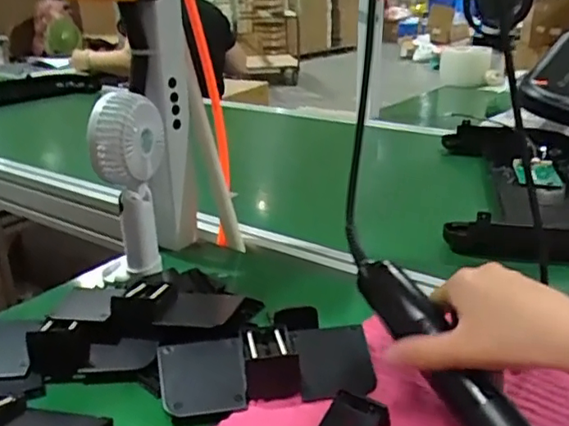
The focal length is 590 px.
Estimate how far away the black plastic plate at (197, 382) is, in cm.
45.0
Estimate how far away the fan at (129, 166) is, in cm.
58.8
